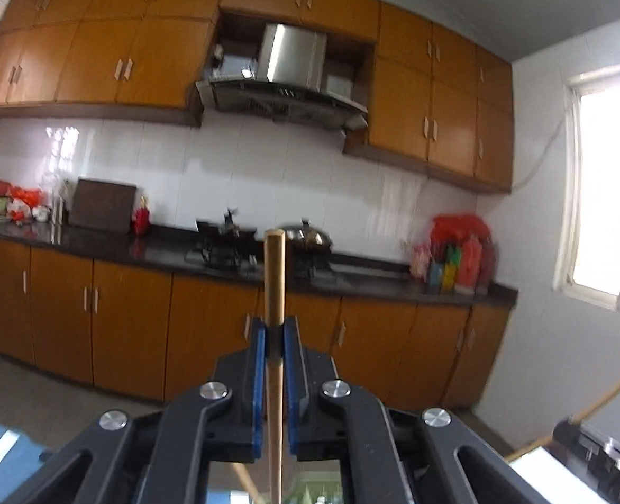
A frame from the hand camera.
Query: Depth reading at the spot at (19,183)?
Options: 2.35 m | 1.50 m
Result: 1.50 m
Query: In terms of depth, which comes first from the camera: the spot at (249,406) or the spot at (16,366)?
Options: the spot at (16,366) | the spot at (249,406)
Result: the spot at (249,406)
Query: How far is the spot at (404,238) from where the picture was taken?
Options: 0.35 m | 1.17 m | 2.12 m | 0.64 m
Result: 2.12 m
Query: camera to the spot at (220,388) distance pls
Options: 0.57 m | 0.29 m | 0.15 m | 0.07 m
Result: 0.07 m
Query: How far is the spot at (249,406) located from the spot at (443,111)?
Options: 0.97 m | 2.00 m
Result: 2.00 m
